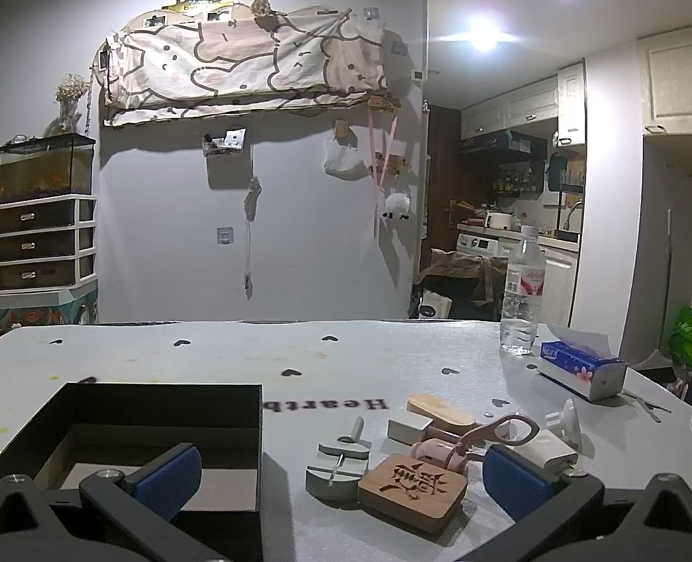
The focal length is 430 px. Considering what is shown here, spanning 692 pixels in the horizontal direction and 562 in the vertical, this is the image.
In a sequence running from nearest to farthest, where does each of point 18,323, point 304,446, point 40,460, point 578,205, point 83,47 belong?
point 40,460
point 304,446
point 18,323
point 83,47
point 578,205

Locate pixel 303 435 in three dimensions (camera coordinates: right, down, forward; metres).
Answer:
(-0.044, 0.156, 0.412)

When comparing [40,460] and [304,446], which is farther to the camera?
[304,446]

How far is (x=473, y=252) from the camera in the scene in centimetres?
316.2

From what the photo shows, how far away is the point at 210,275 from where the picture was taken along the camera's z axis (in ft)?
4.608

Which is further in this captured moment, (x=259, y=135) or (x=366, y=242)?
(x=366, y=242)

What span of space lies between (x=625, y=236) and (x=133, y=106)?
2.064m

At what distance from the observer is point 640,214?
157.5cm

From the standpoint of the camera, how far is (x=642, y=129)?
151.0cm

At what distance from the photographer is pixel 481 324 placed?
890 mm

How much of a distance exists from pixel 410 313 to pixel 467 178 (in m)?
2.519

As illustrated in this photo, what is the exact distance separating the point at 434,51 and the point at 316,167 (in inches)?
56.43

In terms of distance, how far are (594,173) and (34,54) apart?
8.365 feet

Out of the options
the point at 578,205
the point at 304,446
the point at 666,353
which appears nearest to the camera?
the point at 304,446

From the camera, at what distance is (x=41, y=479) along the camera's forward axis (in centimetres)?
25.0

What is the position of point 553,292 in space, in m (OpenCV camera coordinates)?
(1.177, 0.031, 2.233)

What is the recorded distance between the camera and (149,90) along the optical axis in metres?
1.220

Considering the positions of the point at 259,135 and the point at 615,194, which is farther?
the point at 615,194

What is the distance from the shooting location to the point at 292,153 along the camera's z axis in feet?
4.546

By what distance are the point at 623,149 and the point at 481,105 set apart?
1.756 m

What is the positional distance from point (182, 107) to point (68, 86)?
417 millimetres

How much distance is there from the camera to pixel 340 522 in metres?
0.285

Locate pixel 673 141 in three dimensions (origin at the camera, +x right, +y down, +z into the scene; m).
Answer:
(1.411, -0.681, 1.390)
